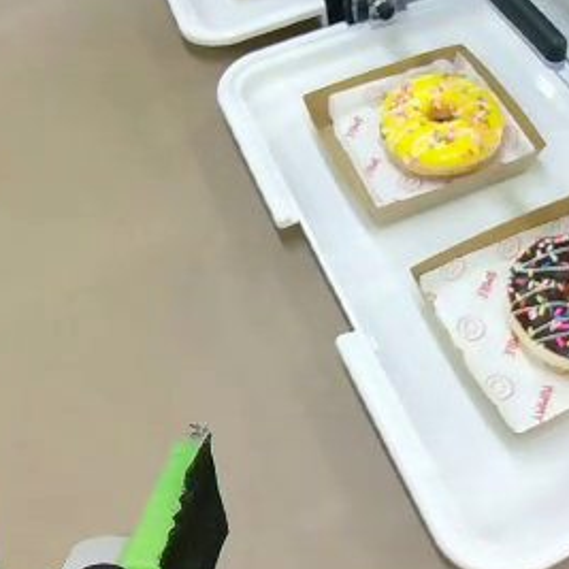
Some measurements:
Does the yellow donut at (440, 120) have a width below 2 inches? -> nope
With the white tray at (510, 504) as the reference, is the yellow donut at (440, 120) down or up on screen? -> up
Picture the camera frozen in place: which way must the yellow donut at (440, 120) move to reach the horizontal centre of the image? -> left
